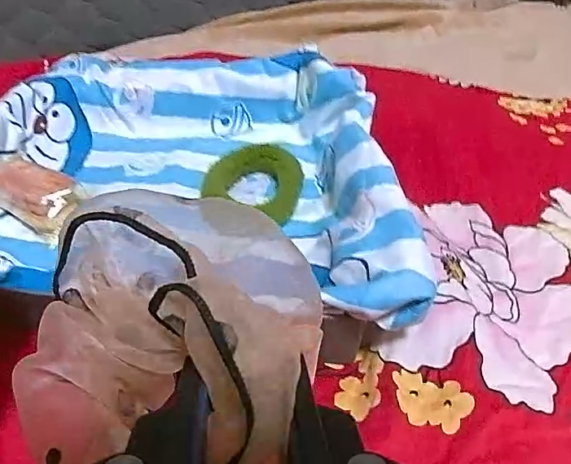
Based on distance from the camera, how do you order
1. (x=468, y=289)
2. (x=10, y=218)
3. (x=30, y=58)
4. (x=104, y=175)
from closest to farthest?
(x=468, y=289) → (x=10, y=218) → (x=104, y=175) → (x=30, y=58)

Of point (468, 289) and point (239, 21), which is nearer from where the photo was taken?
point (468, 289)

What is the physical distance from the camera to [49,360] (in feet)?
0.369

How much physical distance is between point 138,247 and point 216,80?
0.998ft

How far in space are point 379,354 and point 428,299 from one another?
0.150 ft

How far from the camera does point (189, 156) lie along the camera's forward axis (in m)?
0.383

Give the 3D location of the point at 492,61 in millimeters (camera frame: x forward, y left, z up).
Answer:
(617, -286, 232)

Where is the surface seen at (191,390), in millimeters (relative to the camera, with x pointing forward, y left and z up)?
(97, 19, -32)

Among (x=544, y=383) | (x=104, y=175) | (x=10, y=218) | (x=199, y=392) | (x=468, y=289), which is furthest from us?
(x=104, y=175)

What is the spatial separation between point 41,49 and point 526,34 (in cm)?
77.0

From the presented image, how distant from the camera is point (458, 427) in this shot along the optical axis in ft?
0.675

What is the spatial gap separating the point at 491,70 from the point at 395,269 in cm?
49.1

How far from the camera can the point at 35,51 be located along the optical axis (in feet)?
2.025

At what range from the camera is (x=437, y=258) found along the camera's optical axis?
288 millimetres

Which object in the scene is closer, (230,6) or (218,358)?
(218,358)

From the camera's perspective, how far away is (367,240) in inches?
9.83

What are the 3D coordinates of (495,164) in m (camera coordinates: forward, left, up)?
(0.384, -0.173, 0.055)

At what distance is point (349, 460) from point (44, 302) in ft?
0.689

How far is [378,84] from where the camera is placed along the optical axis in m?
0.500

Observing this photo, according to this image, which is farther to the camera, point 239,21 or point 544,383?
point 239,21

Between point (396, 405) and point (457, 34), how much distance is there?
2.105 feet

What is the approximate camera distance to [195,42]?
2.039 feet

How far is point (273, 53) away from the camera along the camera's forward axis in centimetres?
60.2
